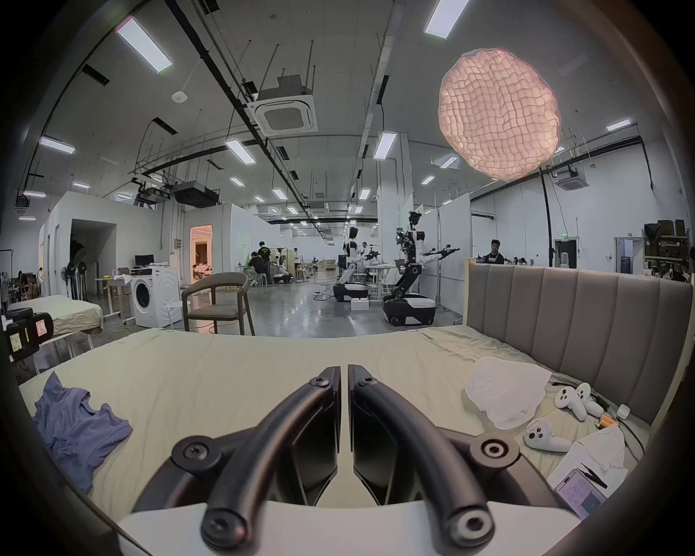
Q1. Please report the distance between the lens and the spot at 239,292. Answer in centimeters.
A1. 153 cm

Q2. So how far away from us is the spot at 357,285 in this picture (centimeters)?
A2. 419 cm

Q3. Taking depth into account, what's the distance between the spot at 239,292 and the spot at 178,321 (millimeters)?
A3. 1947 mm

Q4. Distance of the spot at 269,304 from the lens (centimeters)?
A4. 411 cm

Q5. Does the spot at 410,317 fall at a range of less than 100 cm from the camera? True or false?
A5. false

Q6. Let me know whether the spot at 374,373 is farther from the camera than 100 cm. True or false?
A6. false

